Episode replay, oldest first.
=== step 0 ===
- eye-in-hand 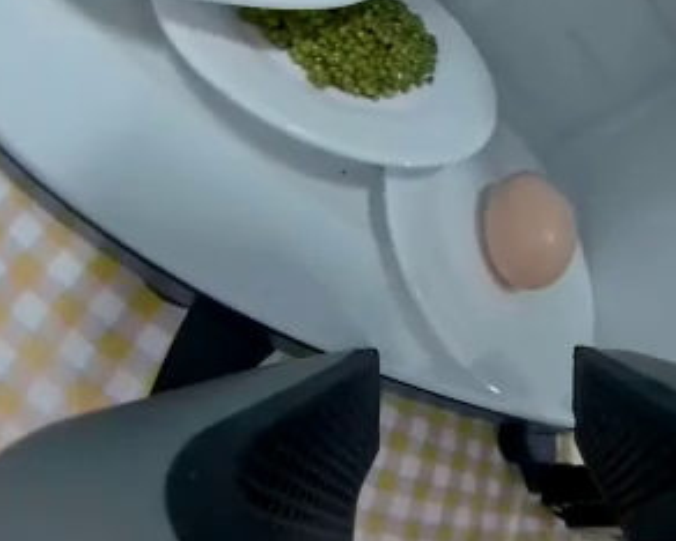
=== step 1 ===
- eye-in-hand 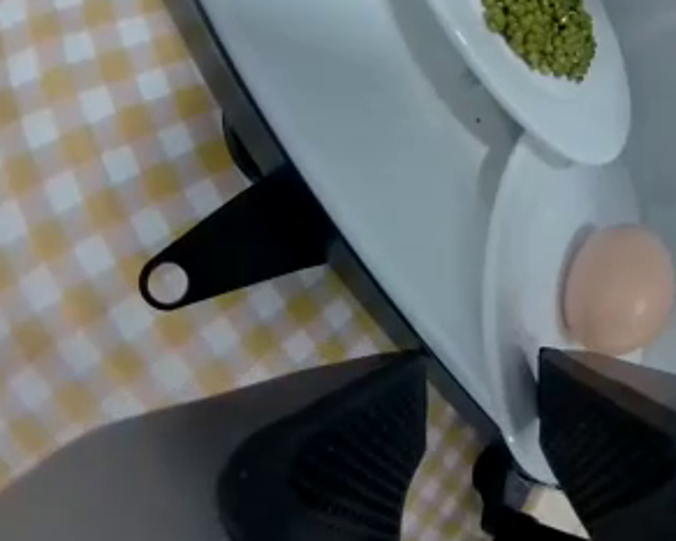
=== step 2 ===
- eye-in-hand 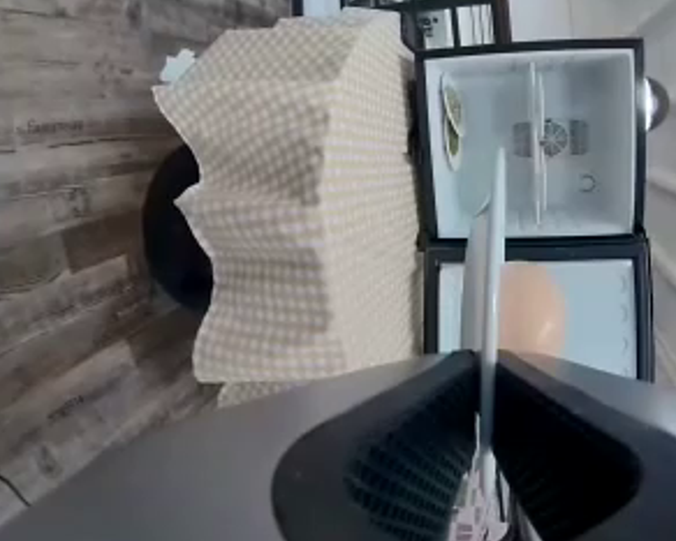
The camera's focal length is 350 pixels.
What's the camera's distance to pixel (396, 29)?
That's 60.8 centimeters.
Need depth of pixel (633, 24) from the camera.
Estimated at 246.2 centimeters.
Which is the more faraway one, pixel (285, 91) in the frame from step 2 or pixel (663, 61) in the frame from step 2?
It's pixel (663, 61) in the frame from step 2.
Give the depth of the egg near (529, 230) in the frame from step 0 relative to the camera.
Maybe 12.9 centimeters.
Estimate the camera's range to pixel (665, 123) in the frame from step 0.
14.8 centimeters from the camera.
